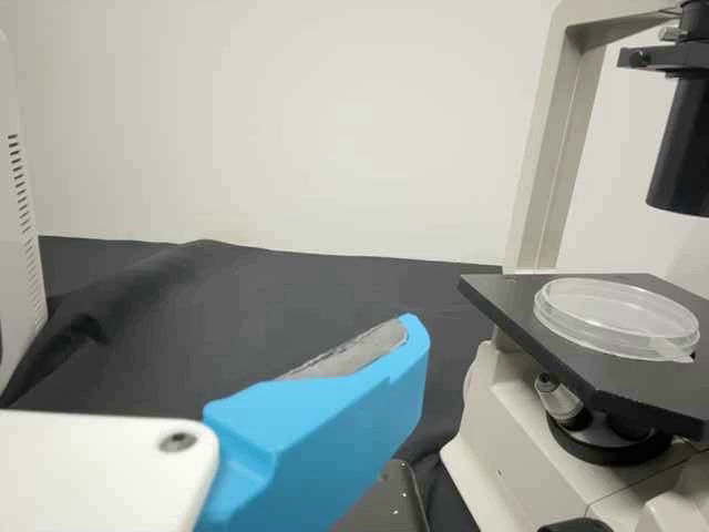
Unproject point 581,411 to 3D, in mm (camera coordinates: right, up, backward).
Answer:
(142, -93, -307)

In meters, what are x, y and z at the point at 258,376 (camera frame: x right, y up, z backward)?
(-0.110, -0.127, -0.550)

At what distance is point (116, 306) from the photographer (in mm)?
635

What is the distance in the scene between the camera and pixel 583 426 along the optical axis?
0.308 m

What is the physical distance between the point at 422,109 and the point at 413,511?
2.600 ft

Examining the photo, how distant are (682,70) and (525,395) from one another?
23.5 cm

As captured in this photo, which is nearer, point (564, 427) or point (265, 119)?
point (564, 427)

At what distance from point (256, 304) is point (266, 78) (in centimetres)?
43.9

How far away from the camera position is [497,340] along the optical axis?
38.3cm

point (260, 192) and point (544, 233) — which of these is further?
point (260, 192)

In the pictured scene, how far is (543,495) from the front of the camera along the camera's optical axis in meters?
0.321

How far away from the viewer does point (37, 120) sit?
94.8 centimetres

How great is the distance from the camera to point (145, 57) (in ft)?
2.956

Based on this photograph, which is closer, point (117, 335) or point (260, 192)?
point (117, 335)

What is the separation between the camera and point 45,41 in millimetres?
901

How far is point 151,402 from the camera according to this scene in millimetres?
494

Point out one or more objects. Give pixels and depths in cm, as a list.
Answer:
- dish [615, 316]: 30.1 cm

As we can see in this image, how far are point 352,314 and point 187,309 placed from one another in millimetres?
242
